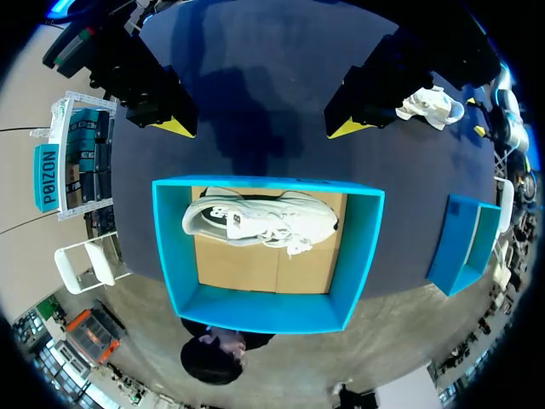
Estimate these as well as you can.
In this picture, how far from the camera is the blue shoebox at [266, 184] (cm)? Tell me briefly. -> 24.1 cm, roughly.
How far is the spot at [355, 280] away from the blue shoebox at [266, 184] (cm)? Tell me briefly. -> Straight line: 24.3 cm.
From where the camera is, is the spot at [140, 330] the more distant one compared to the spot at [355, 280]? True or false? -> True
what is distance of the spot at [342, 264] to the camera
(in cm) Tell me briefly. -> Its depth is about 35.3 cm.
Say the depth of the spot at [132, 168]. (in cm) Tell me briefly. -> It's roughly 40.8 cm from the lens.
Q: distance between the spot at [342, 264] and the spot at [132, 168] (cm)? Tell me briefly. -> About 59.7 cm apart.
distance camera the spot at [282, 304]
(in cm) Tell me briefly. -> Roughly 37.6 cm from the viewpoint.
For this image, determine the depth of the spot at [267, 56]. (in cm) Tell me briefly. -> It's roughly 32.5 cm from the lens.
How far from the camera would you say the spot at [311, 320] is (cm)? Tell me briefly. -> It's 31.5 cm away.
